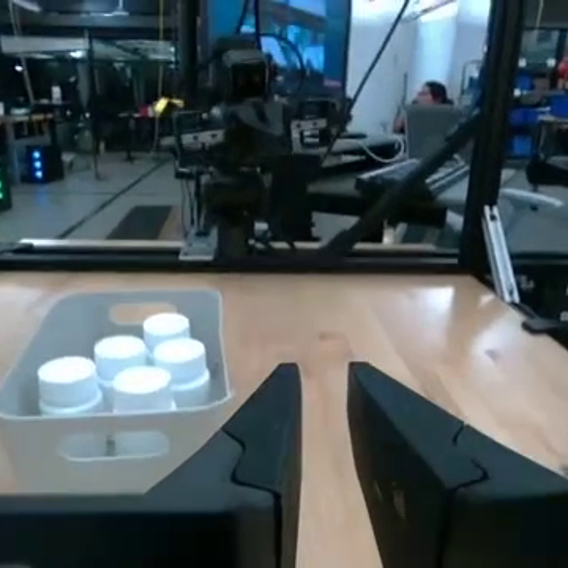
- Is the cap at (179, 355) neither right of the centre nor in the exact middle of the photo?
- yes
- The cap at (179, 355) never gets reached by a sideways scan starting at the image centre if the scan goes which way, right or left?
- right
